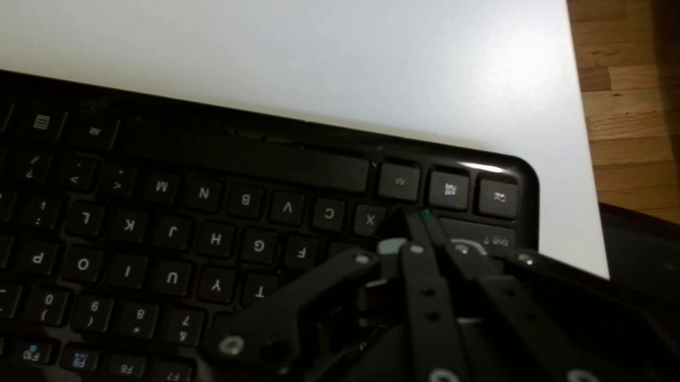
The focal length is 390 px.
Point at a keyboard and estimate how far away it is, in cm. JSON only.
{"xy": [246, 159], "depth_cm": 17.9}
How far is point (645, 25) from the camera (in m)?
0.994
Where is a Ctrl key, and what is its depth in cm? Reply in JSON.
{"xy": [498, 197], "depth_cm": 18.2}
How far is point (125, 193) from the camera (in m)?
0.172
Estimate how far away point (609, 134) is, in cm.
95.4
